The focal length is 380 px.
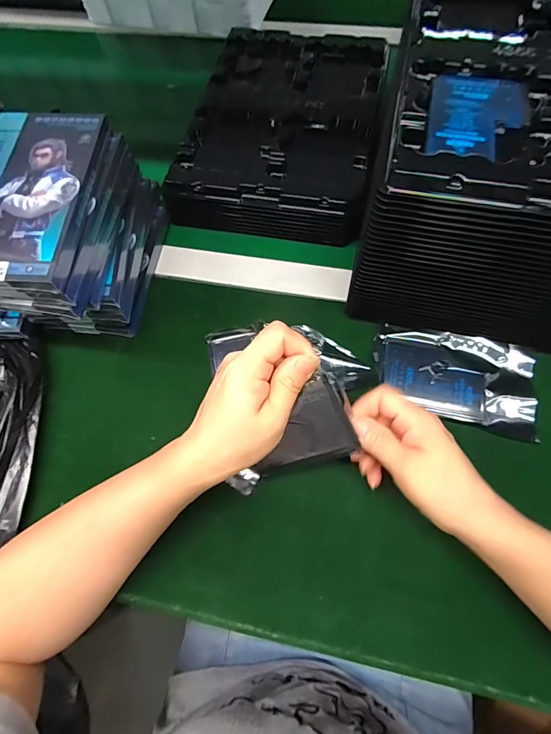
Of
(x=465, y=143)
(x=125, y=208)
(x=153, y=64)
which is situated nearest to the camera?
(x=465, y=143)

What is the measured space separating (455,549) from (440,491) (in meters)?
0.07

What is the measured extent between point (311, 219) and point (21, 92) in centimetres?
70.8

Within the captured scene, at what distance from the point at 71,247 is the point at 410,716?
0.57 meters

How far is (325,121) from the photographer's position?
1.398 ft

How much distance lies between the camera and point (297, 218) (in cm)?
40.3

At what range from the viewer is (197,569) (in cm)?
30.4

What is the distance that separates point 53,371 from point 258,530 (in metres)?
0.25

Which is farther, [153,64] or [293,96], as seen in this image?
[153,64]

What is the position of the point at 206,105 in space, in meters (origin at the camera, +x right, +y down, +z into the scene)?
(-0.084, -0.315, 0.454)

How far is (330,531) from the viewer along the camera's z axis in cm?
30.4

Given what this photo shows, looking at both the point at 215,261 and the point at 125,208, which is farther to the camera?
the point at 215,261

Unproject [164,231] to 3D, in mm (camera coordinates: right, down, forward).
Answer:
(-129, -157, 437)

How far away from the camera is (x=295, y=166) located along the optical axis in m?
0.40

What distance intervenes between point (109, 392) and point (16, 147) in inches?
8.60

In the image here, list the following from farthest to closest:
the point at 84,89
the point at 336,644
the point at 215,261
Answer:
the point at 84,89 → the point at 215,261 → the point at 336,644

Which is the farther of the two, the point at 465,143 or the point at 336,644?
the point at 336,644

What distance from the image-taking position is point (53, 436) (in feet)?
1.14

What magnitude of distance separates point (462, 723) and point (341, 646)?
1.015 ft

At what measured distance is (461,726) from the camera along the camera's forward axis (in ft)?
1.42

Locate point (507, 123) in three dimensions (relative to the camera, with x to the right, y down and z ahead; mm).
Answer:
(158, -166, 257)

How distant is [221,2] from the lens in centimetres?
54.8

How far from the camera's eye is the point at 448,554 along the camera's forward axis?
0.922 feet
